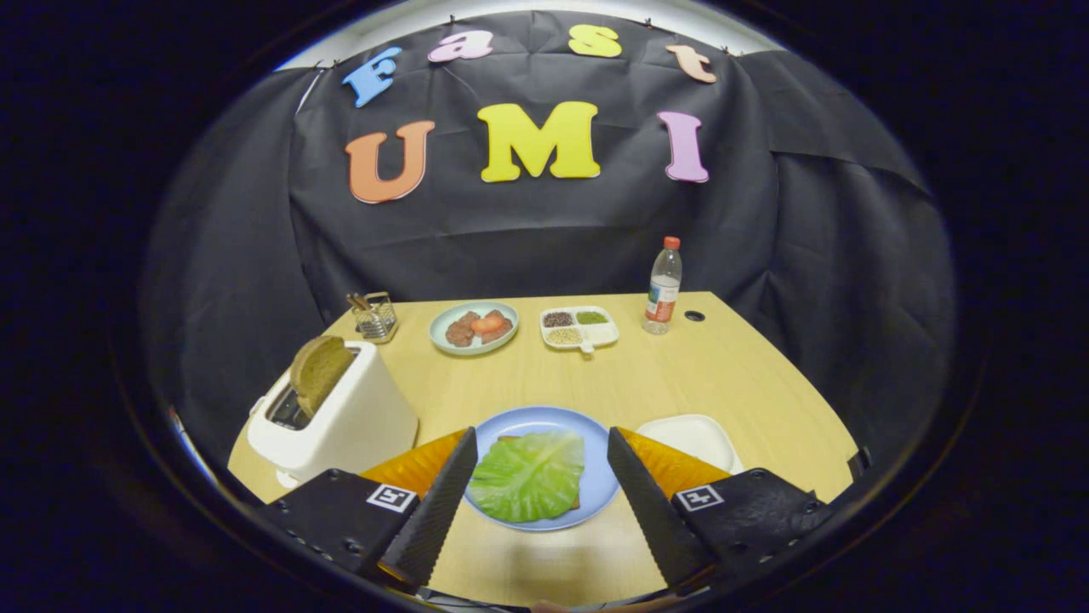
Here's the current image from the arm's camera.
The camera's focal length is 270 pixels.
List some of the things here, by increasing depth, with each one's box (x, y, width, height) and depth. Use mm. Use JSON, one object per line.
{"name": "green lettuce leaf", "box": [469, 430, 115, 93], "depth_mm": 252}
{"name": "blue plate", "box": [476, 406, 143, 125], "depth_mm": 253}
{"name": "plastic bottle", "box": [643, 237, 38, 98], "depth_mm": 509}
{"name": "metal wire basket", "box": [351, 292, 48, 52], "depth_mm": 528}
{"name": "white divided tray", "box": [539, 306, 80, 47], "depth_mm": 561}
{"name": "cooked meat", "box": [446, 311, 34, 36], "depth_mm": 575}
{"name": "colorful foam letter", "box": [345, 120, 90, 83], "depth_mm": 625}
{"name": "colorful foam letter", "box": [478, 101, 122, 81], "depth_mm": 638}
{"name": "colorful foam letter", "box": [658, 112, 51, 70], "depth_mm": 680}

